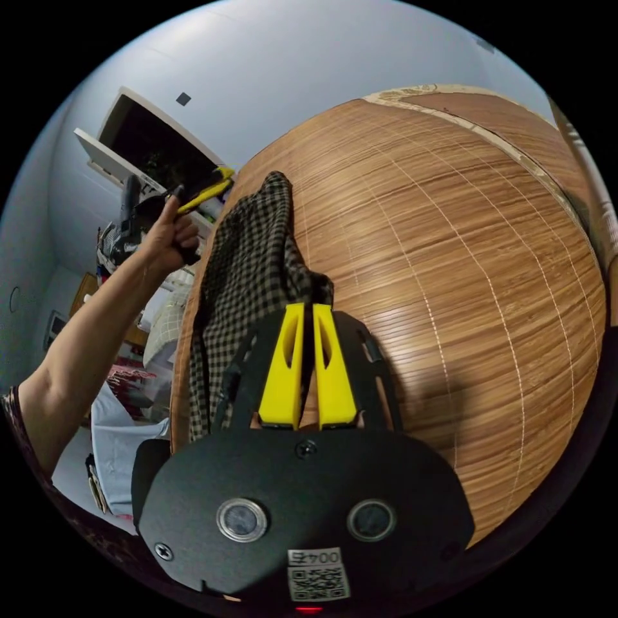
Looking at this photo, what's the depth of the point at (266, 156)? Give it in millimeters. 679 millimeters
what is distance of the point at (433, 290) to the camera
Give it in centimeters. 14.4 centimeters
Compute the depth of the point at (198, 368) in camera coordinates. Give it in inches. 10.1 inches
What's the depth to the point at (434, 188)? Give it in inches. 6.7 inches
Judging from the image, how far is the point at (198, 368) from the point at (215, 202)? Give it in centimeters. 327.5 centimeters
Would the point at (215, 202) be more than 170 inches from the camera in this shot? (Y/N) N
